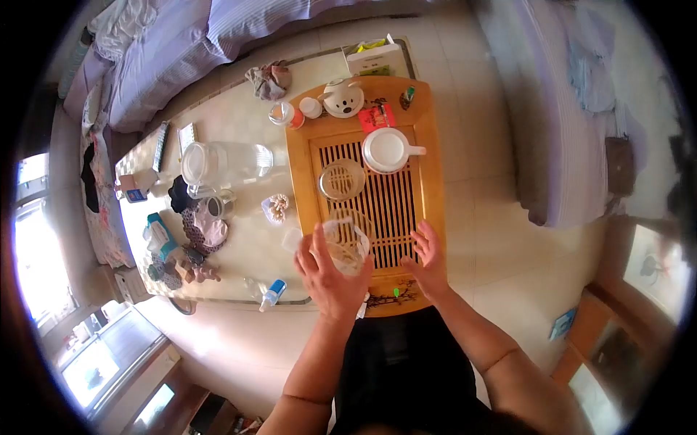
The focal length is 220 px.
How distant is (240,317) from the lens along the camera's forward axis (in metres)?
1.225

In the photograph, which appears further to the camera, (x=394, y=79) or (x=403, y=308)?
(x=403, y=308)

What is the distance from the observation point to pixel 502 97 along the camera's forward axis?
845mm

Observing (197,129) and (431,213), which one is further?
(197,129)

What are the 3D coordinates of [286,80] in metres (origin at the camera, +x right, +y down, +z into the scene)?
(-0.179, -0.332, 0.472)

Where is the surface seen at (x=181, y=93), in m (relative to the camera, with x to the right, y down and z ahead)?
(-1.050, -0.706, 0.868)

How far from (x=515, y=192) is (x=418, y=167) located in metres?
0.803

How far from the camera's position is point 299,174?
1.541 ft

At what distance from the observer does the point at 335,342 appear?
29.5 centimetres

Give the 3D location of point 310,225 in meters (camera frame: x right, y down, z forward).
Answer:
(-0.103, 0.029, 0.483)

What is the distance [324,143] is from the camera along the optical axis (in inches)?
17.96

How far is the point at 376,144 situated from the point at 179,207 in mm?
667

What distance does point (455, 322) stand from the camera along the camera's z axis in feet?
1.082

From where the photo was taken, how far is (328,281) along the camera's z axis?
0.952ft

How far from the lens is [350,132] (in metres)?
0.448

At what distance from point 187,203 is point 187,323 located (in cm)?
172.6

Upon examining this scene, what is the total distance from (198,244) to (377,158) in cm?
64.9

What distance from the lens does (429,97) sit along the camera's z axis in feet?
1.413

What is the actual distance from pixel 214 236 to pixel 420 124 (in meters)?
0.656

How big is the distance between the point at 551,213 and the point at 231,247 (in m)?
1.122
